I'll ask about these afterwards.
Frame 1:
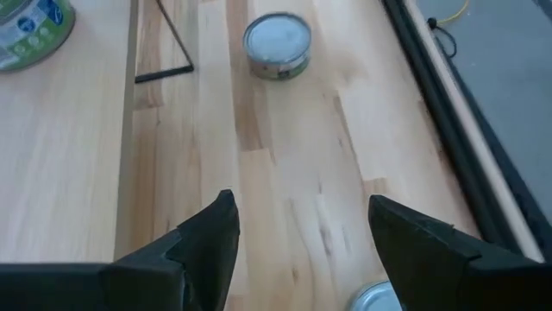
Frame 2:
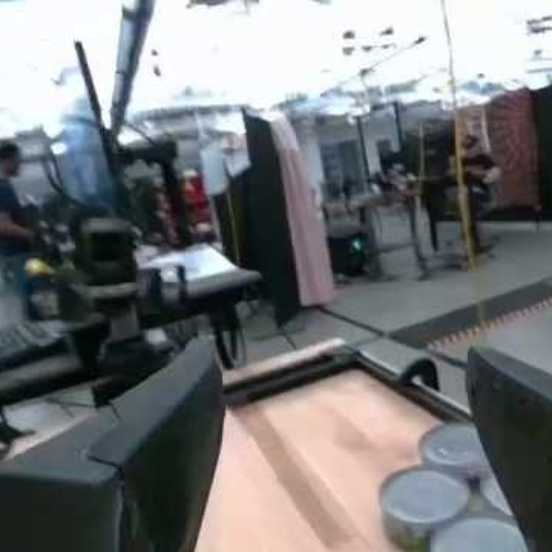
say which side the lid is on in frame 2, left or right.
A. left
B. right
B.
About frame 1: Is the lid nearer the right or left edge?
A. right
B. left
A.
